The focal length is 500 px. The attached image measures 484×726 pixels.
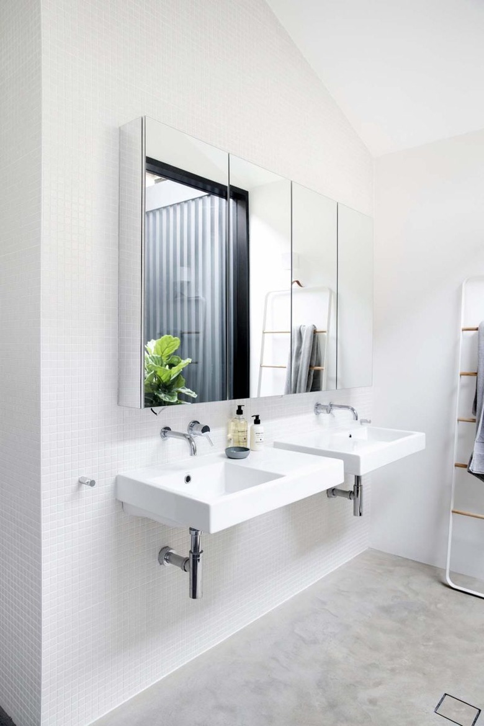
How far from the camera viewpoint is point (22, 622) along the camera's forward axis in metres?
1.74

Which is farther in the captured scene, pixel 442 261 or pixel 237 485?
pixel 442 261

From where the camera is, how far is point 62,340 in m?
1.72

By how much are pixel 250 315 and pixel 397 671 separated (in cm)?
165

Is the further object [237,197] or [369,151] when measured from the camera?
[369,151]

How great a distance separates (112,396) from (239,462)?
0.61 metres

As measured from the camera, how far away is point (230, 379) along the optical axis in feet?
7.19

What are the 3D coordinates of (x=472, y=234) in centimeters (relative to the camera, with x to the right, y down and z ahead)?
(136, -76, 296)

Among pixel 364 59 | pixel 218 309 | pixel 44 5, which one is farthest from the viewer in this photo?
pixel 364 59

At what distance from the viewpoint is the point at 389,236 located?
328 cm

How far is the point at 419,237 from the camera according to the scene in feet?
10.3

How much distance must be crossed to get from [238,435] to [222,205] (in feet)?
3.33

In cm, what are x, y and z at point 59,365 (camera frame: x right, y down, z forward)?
(-62, 1, 171)

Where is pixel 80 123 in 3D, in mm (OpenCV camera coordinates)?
(-566, -838, 1756)

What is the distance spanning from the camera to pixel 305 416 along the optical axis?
284 cm

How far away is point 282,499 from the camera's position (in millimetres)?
1837

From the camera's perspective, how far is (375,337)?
132 inches

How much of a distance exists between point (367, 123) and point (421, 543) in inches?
104

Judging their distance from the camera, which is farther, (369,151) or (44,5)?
(369,151)

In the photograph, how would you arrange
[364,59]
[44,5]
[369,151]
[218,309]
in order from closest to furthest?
1. [44,5]
2. [218,309]
3. [364,59]
4. [369,151]

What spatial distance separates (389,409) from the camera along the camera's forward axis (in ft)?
10.9

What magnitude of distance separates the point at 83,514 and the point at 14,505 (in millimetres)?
250

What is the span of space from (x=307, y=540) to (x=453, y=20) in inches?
106
